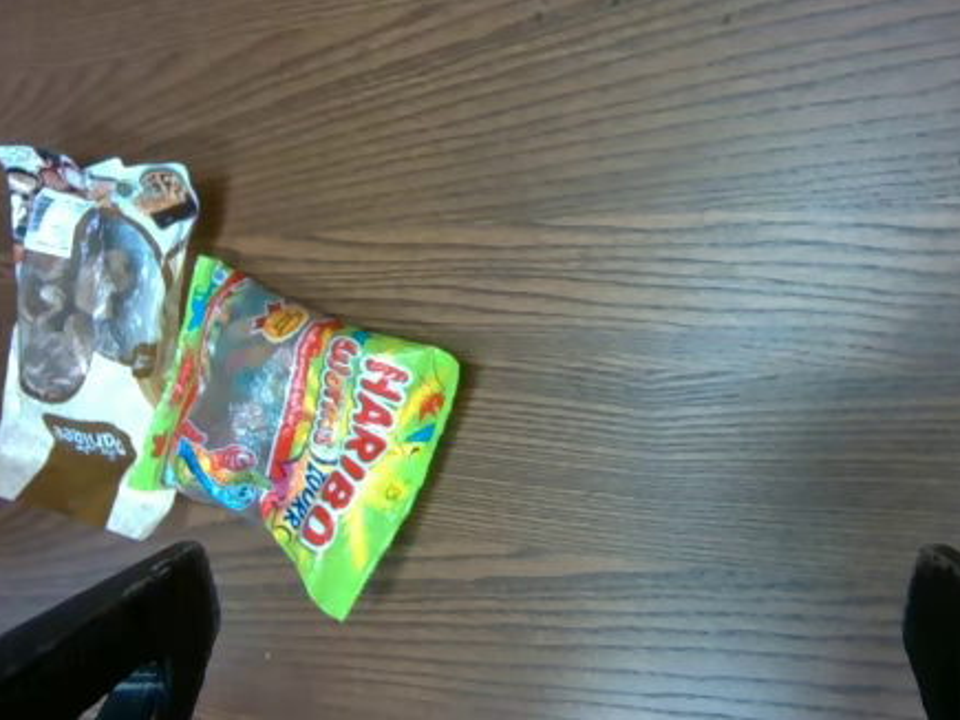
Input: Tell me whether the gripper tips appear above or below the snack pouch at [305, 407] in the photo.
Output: In the photo, the gripper tips are below the snack pouch at [305, 407].
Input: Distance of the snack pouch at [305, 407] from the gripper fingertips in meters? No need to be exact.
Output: Right now, the snack pouch at [305, 407] is 0.31 m from the gripper tips.
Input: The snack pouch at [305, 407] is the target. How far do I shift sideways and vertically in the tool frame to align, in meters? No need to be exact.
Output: To line the gripper up with the snack pouch at [305, 407] in its own frame, it should move 0.13 m left and 0.13 m down.
